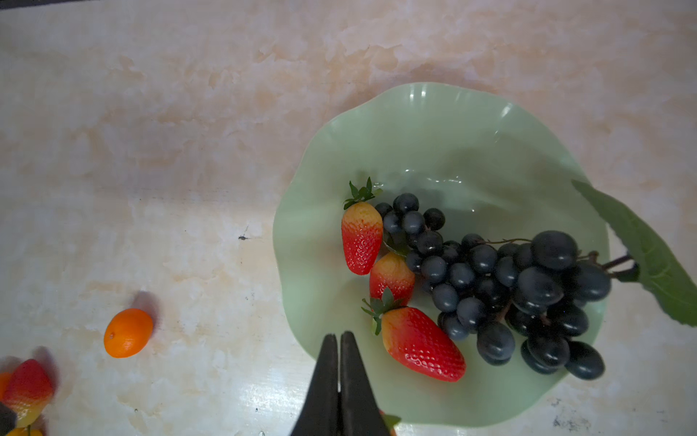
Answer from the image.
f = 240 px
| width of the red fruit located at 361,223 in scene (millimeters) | 35 |
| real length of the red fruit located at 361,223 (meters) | 0.06 |
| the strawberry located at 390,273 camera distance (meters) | 0.20 |
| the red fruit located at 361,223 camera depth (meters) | 0.21 |
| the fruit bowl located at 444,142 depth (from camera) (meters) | 0.21 |
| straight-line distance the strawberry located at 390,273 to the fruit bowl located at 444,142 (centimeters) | 11 |
